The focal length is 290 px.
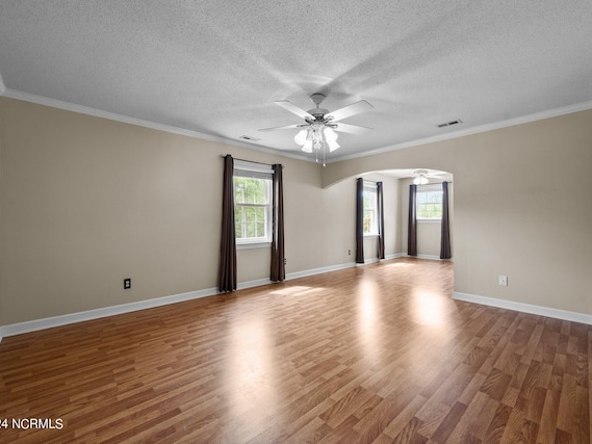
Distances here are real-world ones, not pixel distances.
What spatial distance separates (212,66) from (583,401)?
3.70m

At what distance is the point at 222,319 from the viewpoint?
3488mm

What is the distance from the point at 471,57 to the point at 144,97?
3.26 metres

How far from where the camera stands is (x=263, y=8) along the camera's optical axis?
1834 mm

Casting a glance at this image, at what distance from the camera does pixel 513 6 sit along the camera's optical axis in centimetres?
178

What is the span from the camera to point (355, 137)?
463cm

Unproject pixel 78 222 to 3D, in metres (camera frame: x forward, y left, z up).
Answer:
(3.50, 2.61, 0.00)

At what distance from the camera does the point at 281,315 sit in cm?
361

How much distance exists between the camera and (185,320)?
348 cm

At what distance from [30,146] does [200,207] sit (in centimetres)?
203

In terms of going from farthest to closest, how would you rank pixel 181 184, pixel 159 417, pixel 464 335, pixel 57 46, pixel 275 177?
pixel 275 177 > pixel 181 184 > pixel 464 335 > pixel 57 46 > pixel 159 417

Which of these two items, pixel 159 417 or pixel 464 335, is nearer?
pixel 159 417

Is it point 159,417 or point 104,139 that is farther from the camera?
point 104,139

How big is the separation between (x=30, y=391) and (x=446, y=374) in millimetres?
3040

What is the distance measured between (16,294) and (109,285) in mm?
844

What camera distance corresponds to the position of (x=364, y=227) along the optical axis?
7.89 m

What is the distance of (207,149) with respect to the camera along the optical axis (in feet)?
15.2

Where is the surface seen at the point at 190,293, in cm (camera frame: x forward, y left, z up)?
(442, 160, -110)

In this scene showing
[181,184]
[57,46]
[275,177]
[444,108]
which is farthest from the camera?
[275,177]

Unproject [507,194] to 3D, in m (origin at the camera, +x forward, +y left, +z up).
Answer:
(3.79, -2.85, 0.37)

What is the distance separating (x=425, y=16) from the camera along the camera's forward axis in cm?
186

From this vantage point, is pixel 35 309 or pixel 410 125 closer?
pixel 35 309

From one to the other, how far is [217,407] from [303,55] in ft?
8.71
